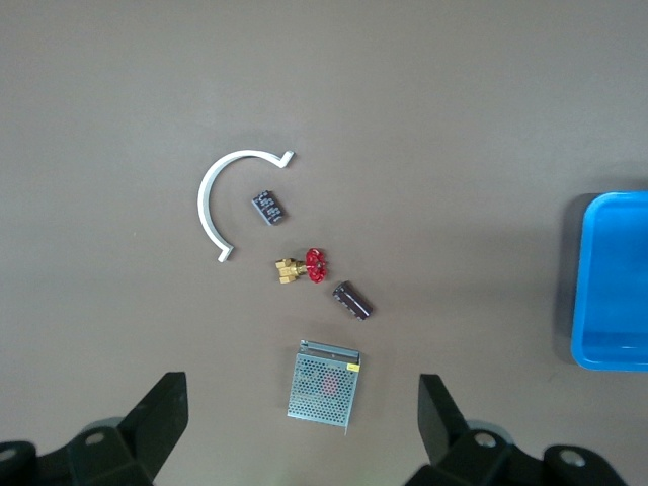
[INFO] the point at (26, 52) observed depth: 59.9 centimetres
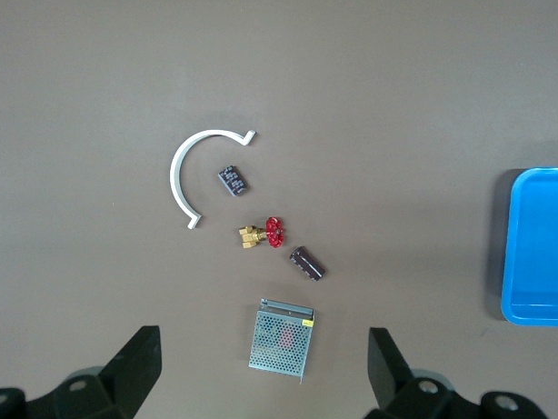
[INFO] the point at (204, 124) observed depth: 60.9 centimetres
